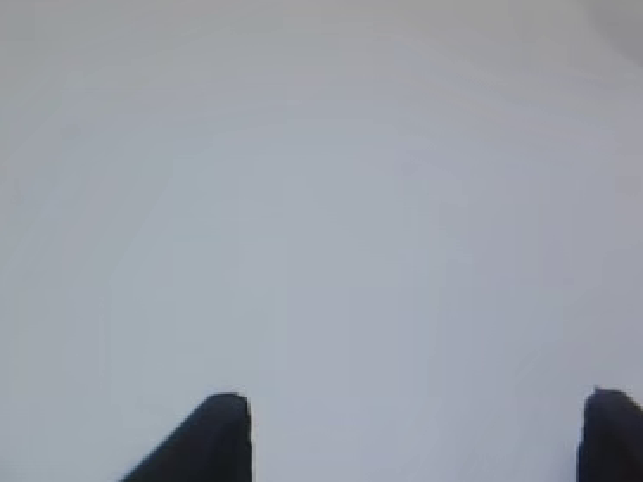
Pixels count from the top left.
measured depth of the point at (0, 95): 46.3 centimetres.
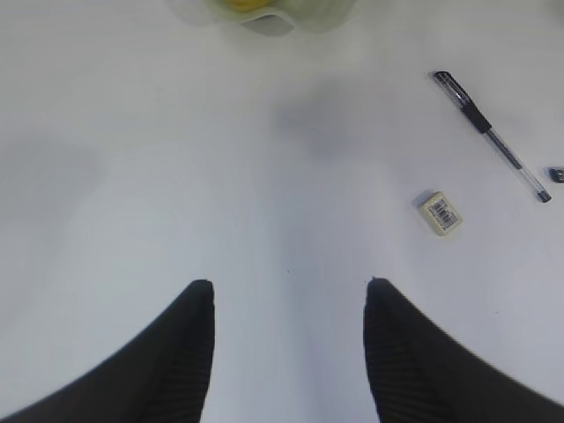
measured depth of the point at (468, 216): 37.8 centimetres.
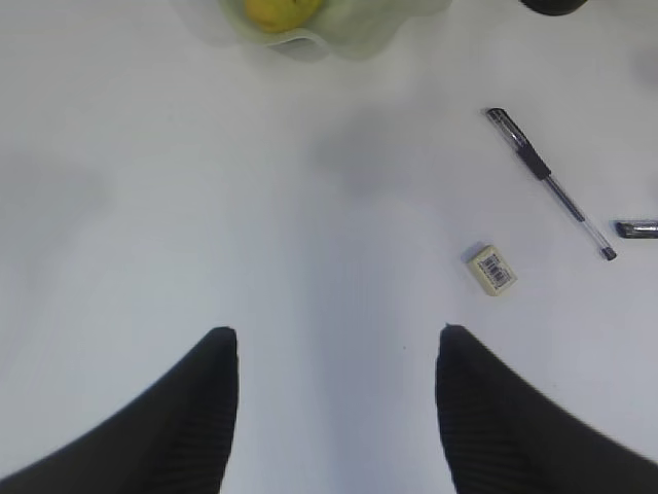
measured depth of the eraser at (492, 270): 36.9 centimetres.
